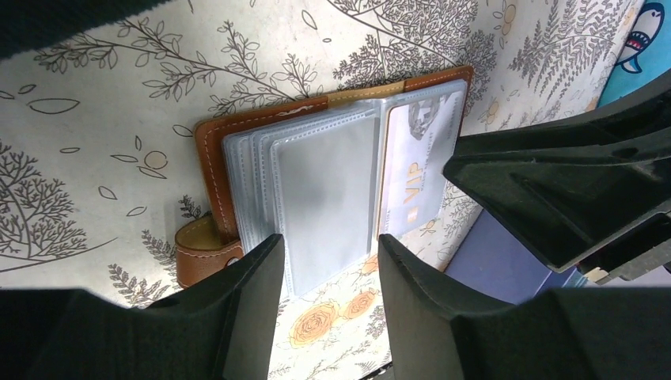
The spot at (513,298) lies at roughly 272 mm from the camera.
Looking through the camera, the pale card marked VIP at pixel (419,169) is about 197 mm away.
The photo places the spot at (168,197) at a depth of 129 mm.
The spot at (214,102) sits 122 mm from the camera.
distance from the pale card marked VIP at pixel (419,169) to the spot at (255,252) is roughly 116 mm
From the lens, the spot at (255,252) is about 116 mm away.
